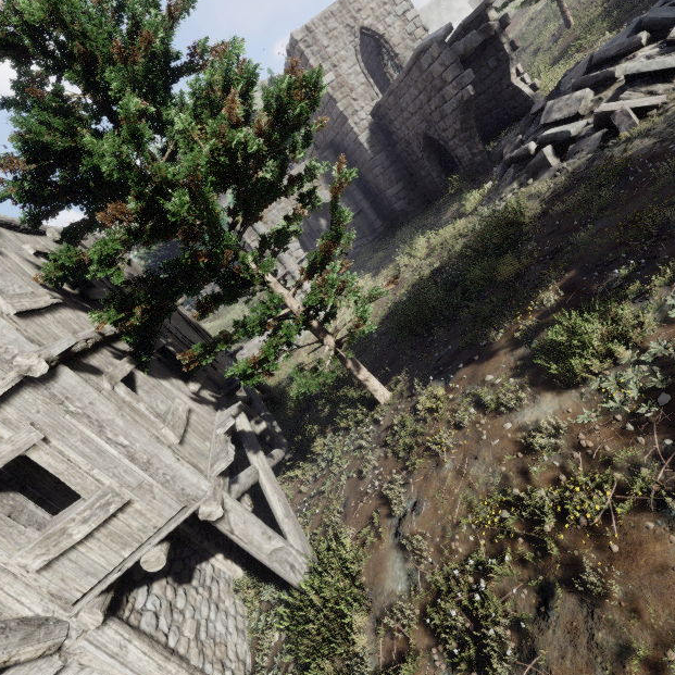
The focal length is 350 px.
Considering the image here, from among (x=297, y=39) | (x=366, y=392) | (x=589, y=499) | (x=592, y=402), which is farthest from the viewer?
(x=297, y=39)

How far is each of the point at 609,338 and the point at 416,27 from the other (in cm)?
1918

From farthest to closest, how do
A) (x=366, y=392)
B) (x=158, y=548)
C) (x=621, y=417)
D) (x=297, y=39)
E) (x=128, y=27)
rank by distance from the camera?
(x=297, y=39) → (x=366, y=392) → (x=128, y=27) → (x=158, y=548) → (x=621, y=417)

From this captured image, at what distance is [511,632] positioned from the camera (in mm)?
3573

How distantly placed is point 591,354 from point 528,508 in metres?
2.12

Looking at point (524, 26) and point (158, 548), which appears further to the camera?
point (524, 26)

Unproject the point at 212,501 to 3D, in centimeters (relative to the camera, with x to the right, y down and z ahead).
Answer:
(-171, 225, 480)

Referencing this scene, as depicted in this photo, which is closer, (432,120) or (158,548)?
(158,548)

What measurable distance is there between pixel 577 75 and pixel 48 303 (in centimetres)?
1450

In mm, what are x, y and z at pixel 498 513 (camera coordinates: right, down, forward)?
(1987, 2172, 4320)

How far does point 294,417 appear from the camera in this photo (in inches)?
485

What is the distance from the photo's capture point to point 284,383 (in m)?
16.3

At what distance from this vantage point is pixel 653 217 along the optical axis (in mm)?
5481

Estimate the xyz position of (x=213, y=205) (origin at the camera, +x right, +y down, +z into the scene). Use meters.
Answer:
(-1.62, -1.72, 4.54)

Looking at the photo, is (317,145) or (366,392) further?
(317,145)

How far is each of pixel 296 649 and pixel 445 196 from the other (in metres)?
16.9

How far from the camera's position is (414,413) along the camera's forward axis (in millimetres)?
7082

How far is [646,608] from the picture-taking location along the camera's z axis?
9.39 feet

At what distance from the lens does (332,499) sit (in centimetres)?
770

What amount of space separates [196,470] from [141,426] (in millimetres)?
985

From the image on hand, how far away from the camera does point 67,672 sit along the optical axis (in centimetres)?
461

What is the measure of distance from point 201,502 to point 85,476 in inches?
58.7

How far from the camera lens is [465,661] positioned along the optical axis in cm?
372
